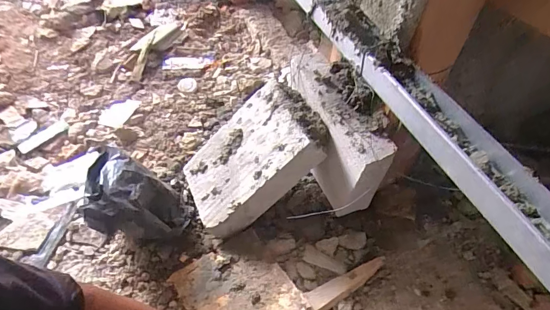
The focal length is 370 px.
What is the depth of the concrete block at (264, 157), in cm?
78.2
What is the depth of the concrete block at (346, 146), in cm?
78.0
